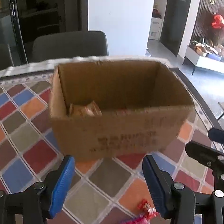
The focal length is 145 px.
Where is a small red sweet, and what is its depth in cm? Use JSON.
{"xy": [148, 208], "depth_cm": 22.1}
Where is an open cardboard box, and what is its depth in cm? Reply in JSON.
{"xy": [122, 135], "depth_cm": 23.2}
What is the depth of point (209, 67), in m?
1.88
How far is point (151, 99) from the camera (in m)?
0.37
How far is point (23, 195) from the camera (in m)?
0.06
